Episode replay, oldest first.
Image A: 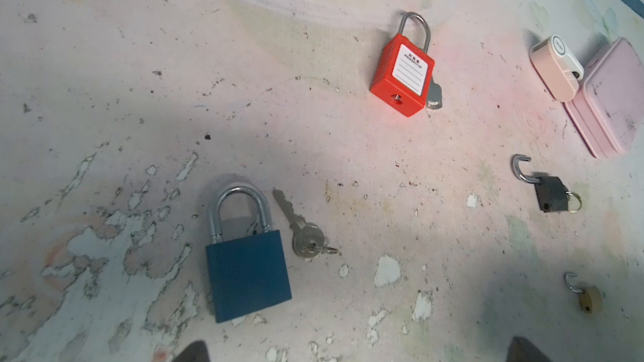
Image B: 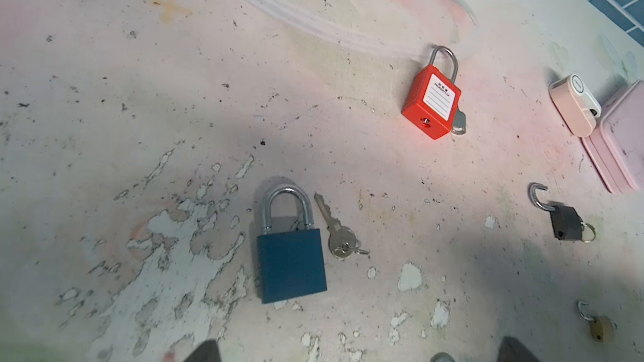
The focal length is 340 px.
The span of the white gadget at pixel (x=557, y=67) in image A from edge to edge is 42mm.
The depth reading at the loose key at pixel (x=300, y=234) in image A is 202mm.
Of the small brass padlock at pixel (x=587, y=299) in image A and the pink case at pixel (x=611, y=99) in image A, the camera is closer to the small brass padlock.
